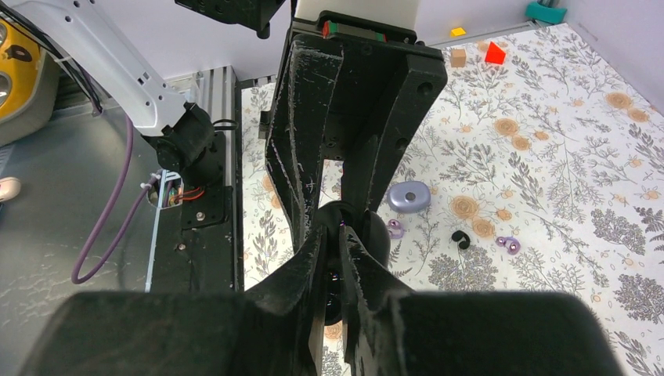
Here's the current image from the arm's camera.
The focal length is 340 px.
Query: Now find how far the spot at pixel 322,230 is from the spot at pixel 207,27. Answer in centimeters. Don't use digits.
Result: seventy centimetres
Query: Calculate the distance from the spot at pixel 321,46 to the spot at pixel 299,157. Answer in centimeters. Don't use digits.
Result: five centimetres
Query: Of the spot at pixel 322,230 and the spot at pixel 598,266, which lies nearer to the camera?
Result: the spot at pixel 322,230
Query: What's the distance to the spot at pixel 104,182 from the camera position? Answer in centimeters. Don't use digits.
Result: sixty-one centimetres
